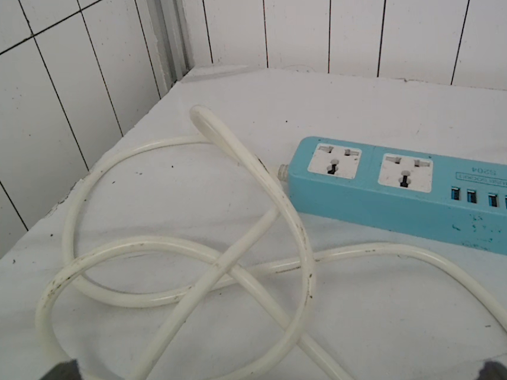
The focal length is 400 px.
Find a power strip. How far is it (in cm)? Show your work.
Pixel: (455, 200)
Edge pixels: (404, 232), (420, 152)
Span in pixels = sqrt((420 - 404)^2 + (232 - 152)^2) = 82 px
True span ≈ 5.4 cm
Distance from the camera = focal length * true span / span in pixels = 400 * 5.4 / 82 = 26.3 cm
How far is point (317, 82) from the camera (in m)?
0.432
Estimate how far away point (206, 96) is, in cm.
42.3
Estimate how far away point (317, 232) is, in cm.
27.1
